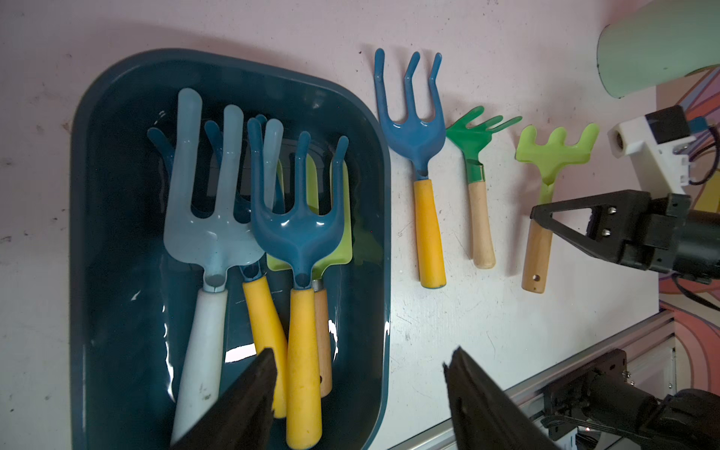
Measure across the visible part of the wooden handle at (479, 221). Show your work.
True size ≈ 8.8 cm
Edges: (474, 182), (485, 268)
Size in pixels = √((485 − 474)² + (268 − 182)²) = 87 px
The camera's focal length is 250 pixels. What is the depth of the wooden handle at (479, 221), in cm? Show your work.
Depth = focal length × true size / size in pixels = 250 × 8.8 / 87 = 25.3 cm
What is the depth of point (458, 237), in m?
0.28
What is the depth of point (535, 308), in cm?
33.8
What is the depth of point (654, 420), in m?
0.30
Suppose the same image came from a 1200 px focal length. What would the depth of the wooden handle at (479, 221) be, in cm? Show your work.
Depth = focal length × true size / size in pixels = 1200 × 8.8 / 87 = 121.4 cm
